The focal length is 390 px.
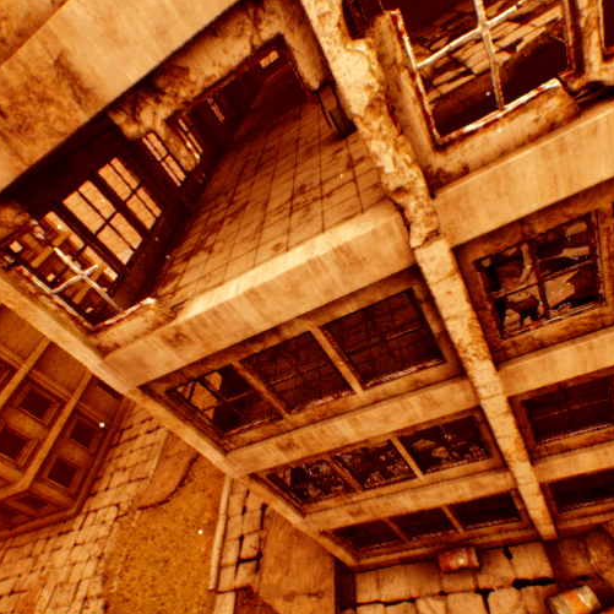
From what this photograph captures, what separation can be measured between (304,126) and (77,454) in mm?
21350

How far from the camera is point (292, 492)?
333 inches

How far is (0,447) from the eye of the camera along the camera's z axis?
73.5ft

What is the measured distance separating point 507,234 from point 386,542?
8923mm

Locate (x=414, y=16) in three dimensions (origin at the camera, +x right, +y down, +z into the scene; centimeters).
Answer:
(345, -927, 1324)

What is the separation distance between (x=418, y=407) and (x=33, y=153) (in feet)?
19.8

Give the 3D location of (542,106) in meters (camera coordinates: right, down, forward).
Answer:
(2.20, -1.87, 3.83)

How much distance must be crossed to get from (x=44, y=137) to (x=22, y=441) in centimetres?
2393

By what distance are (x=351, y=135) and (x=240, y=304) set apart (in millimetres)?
4384

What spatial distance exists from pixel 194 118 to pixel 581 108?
11.6 metres

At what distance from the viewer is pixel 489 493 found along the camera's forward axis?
8.24 metres

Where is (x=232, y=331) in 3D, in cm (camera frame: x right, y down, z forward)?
(-104, 35, 539)

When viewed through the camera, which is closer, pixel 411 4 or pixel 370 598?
pixel 370 598

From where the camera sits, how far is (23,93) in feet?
12.1

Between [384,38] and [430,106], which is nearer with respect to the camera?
[384,38]

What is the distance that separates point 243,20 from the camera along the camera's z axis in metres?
3.47

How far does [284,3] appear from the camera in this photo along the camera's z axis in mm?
3404

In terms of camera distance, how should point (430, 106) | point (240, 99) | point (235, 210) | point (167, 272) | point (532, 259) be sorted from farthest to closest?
point (240, 99) → point (235, 210) → point (167, 272) → point (430, 106) → point (532, 259)

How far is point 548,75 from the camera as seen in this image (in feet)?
40.2

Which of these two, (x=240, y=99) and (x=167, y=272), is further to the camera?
(x=240, y=99)

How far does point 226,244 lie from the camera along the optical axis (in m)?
6.85

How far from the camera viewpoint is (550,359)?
18.5 feet

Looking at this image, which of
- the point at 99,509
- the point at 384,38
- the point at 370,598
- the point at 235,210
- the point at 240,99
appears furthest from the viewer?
the point at 99,509
